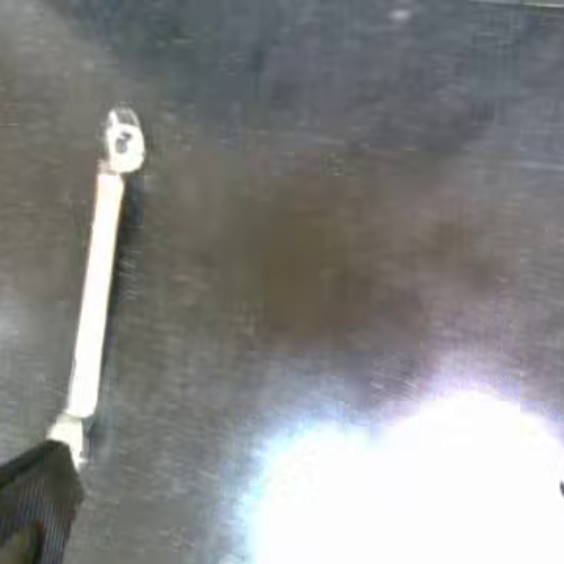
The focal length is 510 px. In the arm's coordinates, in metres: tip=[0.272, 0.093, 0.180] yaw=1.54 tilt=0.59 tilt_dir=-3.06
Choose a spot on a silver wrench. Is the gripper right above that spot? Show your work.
Silver wrench: pixel (101, 282)
Going straight down, the gripper lands at: (338, 393)
Error right in the image ≈ -0.134 m
Error up in the image ≈ 0.055 m
Image right, in the arm's axes = (cos(yaw), sin(yaw)) = (cos(1.54), sin(1.54)) = (0.031, 1.000)
Image up, in the arm's axes = (-sin(yaw), cos(yaw)) = (-1.000, 0.031)
Move = error right × image right + error up × image up = -0.134 × (0.031, 1.000) + 0.055 × (-1.000, 0.031) = (-0.059, -0.132) m
New position = tip + move = (0.272, 0.093) + (-0.059, -0.132) = (0.213, -0.039) m
Distance to move = √((-0.059)² + (-0.132)²) = 0.145 m
Lined up (within 0.02 m)? 0.145 ≥ 0.02, so no
